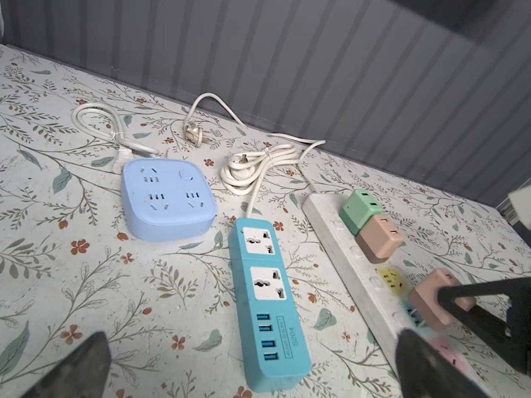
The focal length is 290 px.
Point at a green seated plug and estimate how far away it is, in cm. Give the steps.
Pixel: (361, 209)
Endpoints: (343, 222), (373, 197)
Size in the image = sqrt((373 - 343)**2 + (222 - 197)**2) = 39 px
Physical size ~ 5.0 cm
Distance from the camera = focal length * physical size / size in the image = 290 * 5.0 / 39 = 37.2 cm
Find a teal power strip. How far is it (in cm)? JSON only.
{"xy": [272, 340], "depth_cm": 24.9}
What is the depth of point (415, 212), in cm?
55.8
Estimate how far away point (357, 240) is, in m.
0.379
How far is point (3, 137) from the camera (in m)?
0.343
